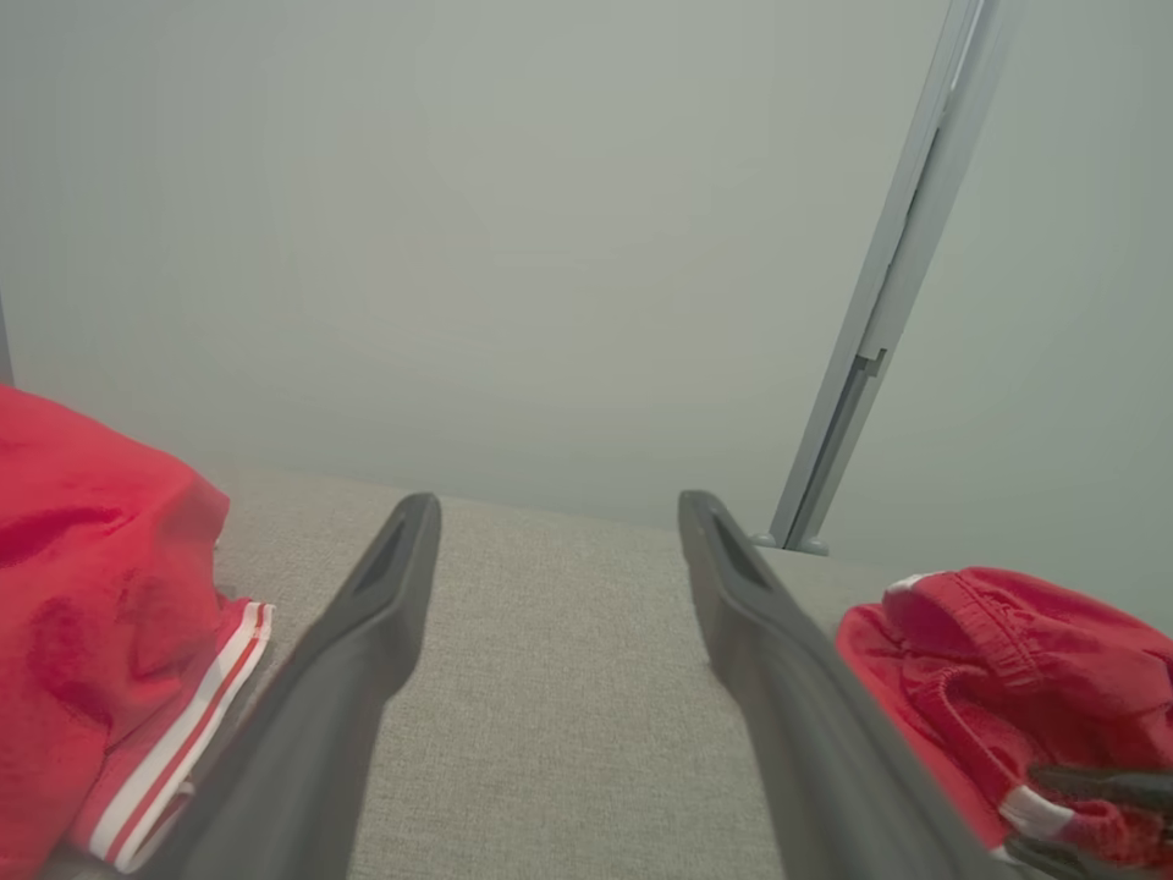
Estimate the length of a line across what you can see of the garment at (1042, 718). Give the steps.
Physical size ≈ 10.6 cm
Endpoints: (1023, 830), (1065, 590)
Apparent size = √((1065 - 1023)² + (830 - 590)²) = 244 px
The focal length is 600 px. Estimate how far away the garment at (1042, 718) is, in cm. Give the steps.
Depth = focal length · physical size / apparent size = 600 · 10.6 / 244 = 26.1 cm
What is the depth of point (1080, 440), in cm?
73.6
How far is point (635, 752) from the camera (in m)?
0.26
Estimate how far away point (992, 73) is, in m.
0.60
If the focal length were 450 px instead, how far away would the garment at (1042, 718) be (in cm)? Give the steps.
Depth = focal length · physical size / apparent size = 450 · 10.6 / 244 = 19.5 cm
